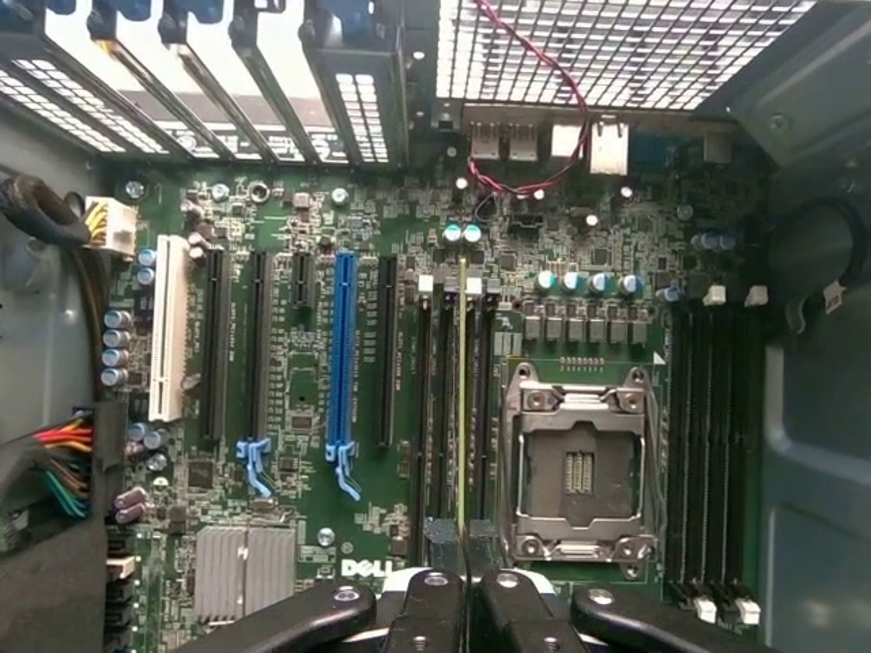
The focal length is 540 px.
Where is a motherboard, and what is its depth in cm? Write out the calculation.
Location: (351, 361)
Endpoints: (130, 411), (738, 375)
Apparent size = √((738 - 130)² + (411 - 375)²) = 609 px
Actual size ≈ 29.7 cm
Depth = focal length · actual size / apparent size = 540 · 29.7 / 609 = 26.3 cm
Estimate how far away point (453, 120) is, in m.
0.24
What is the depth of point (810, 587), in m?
0.23
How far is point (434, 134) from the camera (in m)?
0.26
